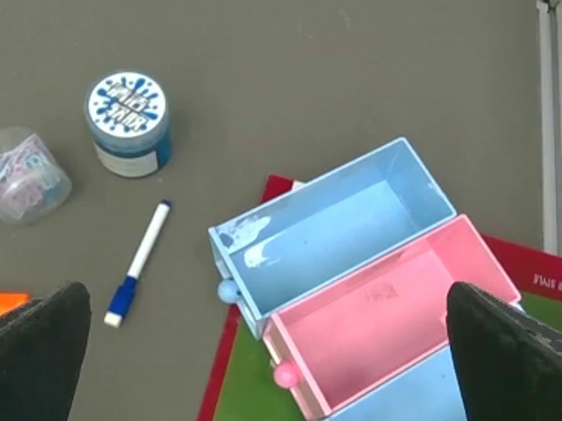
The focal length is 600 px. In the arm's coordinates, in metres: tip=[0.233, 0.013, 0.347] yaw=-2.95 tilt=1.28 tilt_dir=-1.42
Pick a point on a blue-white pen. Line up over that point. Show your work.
Blue-white pen: at (123, 297)
Going straight down, the gripper lands at: (215, 412)
Error right in the picture ≈ -0.075 m
Error up in the picture ≈ 0.084 m
Picture right, in the arm's axes = (cos(yaw), sin(yaw)) = (cos(-2.95), sin(-2.95)) = (-0.982, -0.190)
Picture up, in the arm's axes = (-sin(yaw), cos(yaw)) = (0.190, -0.982)
Move = error right × picture right + error up × picture up = -0.075 × (-0.982, -0.190) + 0.084 × (0.190, -0.982) = (0.090, -0.068) m
New position = tip + move = (0.233, 0.013) + (0.090, -0.068) = (0.323, -0.055) m
Distance to move = √(0.090² + (-0.068)²) = 0.113 m
Lined up before the move (within 0.02 m)? 0.113 ≥ 0.02, so no
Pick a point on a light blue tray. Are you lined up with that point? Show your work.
Light blue tray: at (307, 238)
Going straight down, the gripper lands at: (215, 412)
Error right in the picture ≈ 0.070 m
Error up in the picture ≈ 0.138 m
Picture right, in the arm's axes = (cos(yaw), sin(yaw)) = (cos(-2.95), sin(-2.95)) = (-0.982, -0.190)
Picture up, in the arm's axes = (-sin(yaw), cos(yaw)) = (0.190, -0.982)
Move = error right × picture right + error up × picture up = 0.070 × (-0.982, -0.190) + 0.138 × (0.190, -0.982) = (-0.043, -0.149) m
New position = tip + move = (0.233, 0.013) + (-0.043, -0.149) = (0.190, -0.136) m
Distance to move = √((-0.043)² + (-0.149)²) = 0.155 m
Lined up (within 0.02 m)? 0.155 ≥ 0.02, so no
